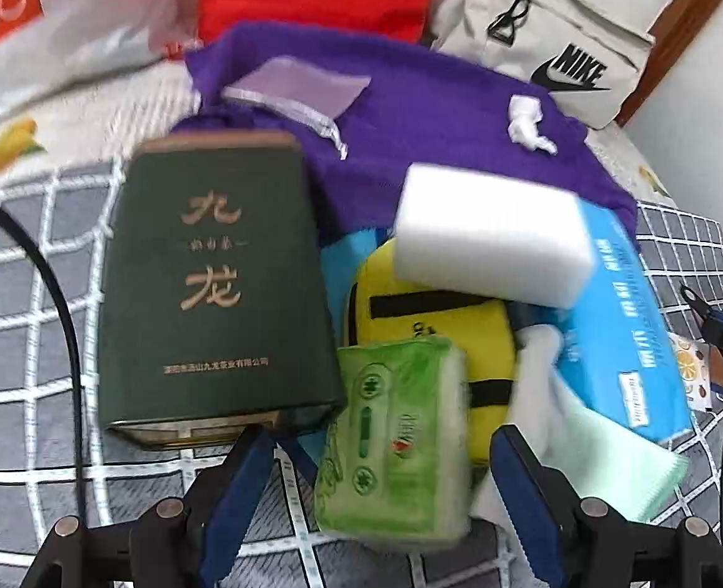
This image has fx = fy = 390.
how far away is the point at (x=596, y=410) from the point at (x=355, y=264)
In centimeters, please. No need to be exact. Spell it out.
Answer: fourteen centimetres
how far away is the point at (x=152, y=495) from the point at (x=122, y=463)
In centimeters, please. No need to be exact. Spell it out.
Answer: two centimetres
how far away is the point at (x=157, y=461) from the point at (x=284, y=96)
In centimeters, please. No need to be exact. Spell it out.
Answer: twenty-three centimetres
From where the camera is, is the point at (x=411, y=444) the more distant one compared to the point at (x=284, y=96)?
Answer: no
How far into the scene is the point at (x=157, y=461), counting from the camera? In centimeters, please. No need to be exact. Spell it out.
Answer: thirteen centimetres
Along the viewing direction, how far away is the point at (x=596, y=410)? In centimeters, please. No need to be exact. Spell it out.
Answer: fourteen centimetres
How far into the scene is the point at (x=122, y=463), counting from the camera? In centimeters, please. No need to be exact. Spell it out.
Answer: twelve centimetres
